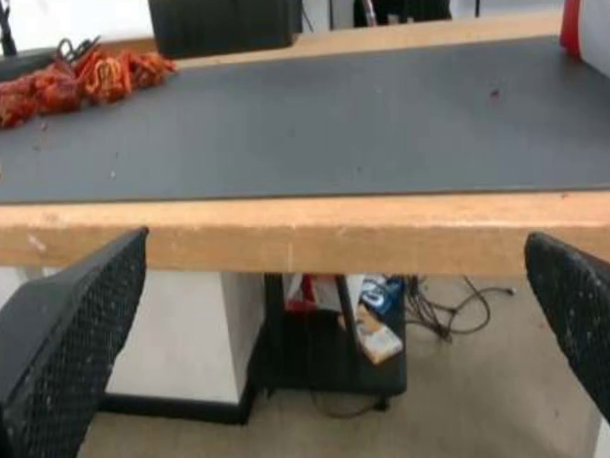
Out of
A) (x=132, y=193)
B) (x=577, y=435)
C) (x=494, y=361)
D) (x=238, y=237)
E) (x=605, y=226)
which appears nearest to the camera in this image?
(x=605, y=226)

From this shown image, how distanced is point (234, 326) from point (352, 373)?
0.33 meters

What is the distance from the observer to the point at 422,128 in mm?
323

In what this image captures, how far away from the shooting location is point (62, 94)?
48.7 cm

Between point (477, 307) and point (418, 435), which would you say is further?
point (477, 307)

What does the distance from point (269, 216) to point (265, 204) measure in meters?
0.01

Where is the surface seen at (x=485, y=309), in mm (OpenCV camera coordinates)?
(597, 202, 1520)

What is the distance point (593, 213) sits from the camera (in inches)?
8.01

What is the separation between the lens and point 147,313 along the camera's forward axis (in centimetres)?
117.9

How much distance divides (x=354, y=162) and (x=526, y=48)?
0.33 meters

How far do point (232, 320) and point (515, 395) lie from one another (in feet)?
2.53

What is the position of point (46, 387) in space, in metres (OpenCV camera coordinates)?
(-0.045, 0.021, 0.079)

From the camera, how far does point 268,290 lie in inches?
49.03

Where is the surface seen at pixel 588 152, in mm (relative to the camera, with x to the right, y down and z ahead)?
(157, -32, 253)

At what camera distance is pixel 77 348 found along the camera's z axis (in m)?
0.09

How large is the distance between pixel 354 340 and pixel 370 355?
0.181ft

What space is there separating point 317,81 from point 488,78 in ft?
0.56

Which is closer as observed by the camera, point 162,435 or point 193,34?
point 193,34

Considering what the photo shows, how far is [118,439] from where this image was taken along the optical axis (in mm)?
1237

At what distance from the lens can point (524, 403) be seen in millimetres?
1211

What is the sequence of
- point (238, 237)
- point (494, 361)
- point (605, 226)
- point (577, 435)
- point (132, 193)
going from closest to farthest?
point (605, 226)
point (238, 237)
point (132, 193)
point (577, 435)
point (494, 361)

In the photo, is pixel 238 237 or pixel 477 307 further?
pixel 477 307

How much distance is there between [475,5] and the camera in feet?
8.12
